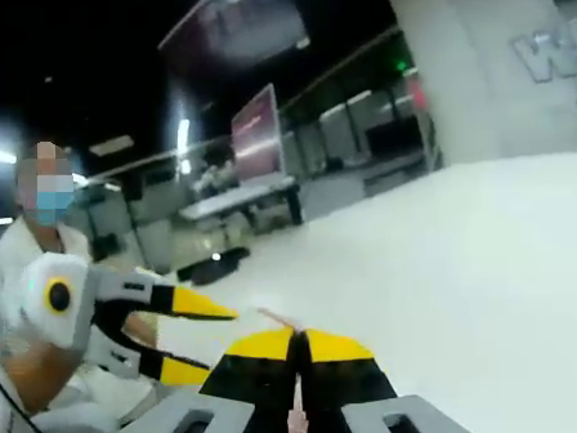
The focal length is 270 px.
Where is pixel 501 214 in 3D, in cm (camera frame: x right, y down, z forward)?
(36.9, 0.2, 36.8)

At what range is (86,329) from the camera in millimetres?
160

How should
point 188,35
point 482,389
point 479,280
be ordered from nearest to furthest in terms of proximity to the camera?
1. point 482,389
2. point 479,280
3. point 188,35

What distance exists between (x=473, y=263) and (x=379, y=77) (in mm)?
3527

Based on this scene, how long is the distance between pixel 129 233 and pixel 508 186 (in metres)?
4.058

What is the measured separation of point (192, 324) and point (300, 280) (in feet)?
0.553

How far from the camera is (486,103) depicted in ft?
6.189

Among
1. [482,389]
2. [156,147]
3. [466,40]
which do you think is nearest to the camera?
[482,389]

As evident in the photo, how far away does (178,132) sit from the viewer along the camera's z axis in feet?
12.240

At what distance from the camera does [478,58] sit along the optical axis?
5.837 feet

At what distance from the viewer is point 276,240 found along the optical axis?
672 mm

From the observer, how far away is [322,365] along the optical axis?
77 millimetres

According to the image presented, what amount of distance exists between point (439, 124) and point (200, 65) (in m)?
2.528

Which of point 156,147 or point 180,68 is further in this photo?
point 156,147

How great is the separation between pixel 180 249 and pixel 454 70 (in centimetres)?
400.1

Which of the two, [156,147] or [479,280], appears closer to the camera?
[479,280]

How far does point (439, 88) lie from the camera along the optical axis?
2.234 meters

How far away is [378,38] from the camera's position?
2.857 metres

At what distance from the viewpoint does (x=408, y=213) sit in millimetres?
567

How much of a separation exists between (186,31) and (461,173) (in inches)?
42.55

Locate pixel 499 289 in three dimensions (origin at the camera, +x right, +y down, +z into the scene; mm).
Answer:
(209, 76, 206)

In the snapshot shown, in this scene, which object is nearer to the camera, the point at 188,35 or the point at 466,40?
the point at 188,35

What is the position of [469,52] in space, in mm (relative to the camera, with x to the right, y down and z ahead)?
(1711, -1523, 1801)
